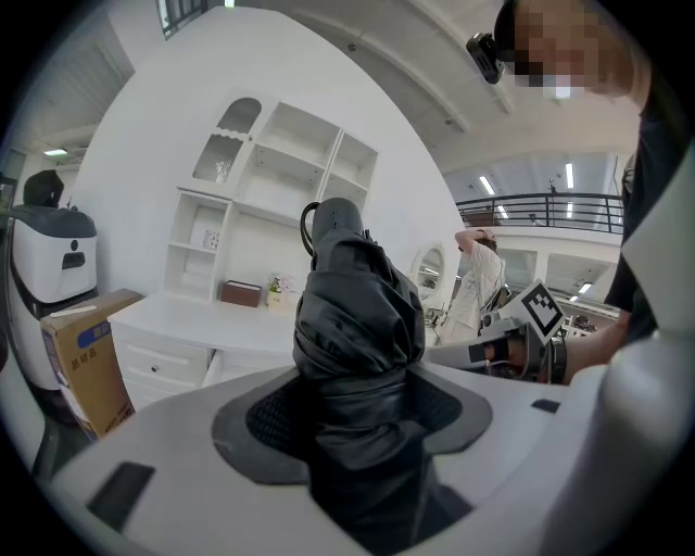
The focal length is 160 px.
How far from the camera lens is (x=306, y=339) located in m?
0.090

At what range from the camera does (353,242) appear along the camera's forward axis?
0.098 meters

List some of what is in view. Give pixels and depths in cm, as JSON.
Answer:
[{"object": "folded black umbrella", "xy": [359, 326], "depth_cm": 8.6}]

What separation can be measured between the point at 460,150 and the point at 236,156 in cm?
622.1

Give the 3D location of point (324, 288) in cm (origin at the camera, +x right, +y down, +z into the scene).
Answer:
(-1.5, 0.5, 9.4)

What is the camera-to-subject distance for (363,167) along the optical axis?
1065 millimetres

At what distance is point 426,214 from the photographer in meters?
1.510

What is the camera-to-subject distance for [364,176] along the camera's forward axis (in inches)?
40.34

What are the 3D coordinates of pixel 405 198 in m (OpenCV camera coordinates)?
(0.510, -0.735, 1.356)

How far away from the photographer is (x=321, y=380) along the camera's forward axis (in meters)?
0.085

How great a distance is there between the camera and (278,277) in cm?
88.4

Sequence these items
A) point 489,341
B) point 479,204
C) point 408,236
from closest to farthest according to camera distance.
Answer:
point 489,341, point 408,236, point 479,204

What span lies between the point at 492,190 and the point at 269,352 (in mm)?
7422

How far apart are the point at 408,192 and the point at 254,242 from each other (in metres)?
1.347

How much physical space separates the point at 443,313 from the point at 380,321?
163.6 cm

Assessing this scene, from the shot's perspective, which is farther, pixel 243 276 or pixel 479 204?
pixel 479 204

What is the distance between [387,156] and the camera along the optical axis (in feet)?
3.949

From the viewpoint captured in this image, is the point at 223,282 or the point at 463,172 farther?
the point at 463,172
